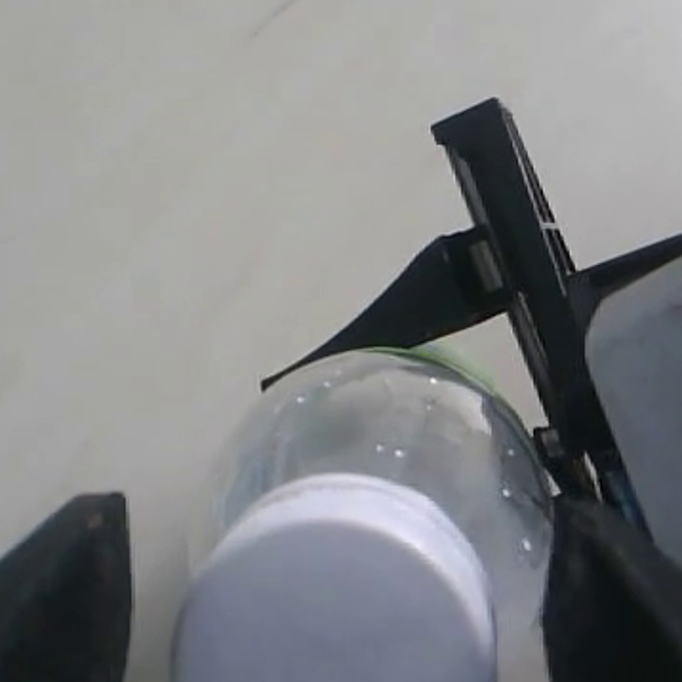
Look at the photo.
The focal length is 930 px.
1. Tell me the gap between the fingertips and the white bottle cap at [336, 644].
1.6 cm
